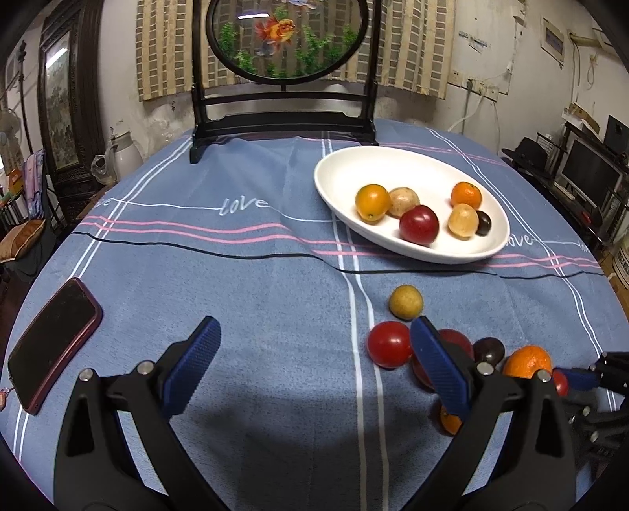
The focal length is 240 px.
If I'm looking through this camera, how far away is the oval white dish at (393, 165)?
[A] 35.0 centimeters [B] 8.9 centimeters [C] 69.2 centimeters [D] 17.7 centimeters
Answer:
A
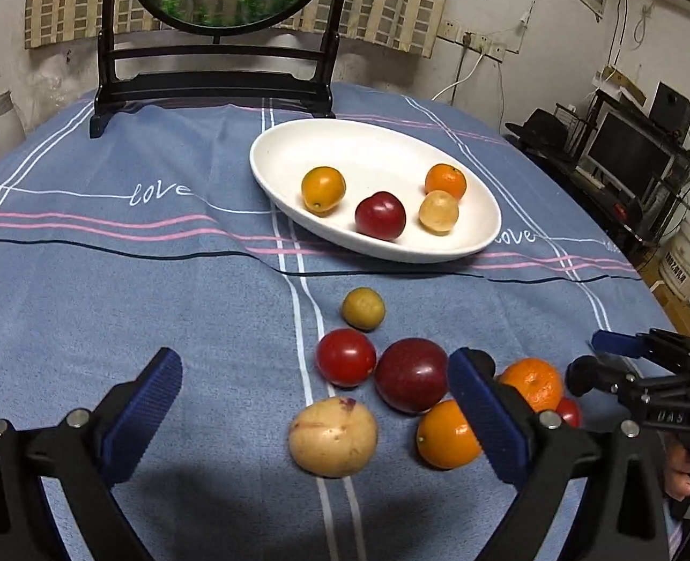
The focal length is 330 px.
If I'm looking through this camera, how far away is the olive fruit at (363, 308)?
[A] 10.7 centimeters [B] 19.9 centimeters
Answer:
B
